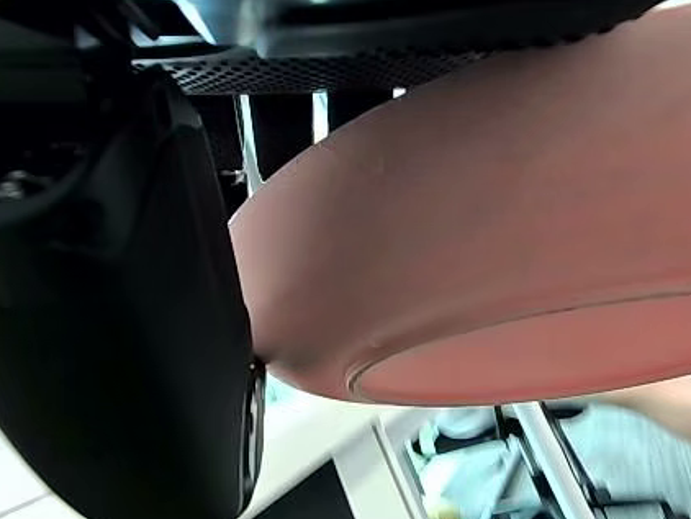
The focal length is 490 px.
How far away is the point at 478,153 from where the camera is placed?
6.8 centimetres

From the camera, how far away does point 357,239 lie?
74 millimetres

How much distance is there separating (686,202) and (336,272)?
46mm

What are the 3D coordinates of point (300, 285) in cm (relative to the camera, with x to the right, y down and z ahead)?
(-0.7, 0.4, 8.1)

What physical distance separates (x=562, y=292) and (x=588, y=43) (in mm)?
33

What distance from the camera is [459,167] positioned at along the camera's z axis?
6.9cm

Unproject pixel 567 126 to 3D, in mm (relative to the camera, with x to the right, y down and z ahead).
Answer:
(28, -17, 65)

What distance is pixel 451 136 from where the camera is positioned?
2.72 inches

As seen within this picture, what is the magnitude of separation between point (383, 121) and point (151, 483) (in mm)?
59

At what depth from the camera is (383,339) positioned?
0.077m

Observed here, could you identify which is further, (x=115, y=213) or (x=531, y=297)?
(x=531, y=297)

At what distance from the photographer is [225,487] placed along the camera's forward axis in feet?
0.248

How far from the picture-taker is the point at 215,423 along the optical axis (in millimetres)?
69

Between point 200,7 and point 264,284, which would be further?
point 264,284

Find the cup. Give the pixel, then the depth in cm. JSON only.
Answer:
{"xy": [555, 246], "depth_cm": 6.5}

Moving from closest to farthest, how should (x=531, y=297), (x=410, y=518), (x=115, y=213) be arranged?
(x=115, y=213)
(x=531, y=297)
(x=410, y=518)

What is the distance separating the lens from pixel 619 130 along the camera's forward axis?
6.4cm
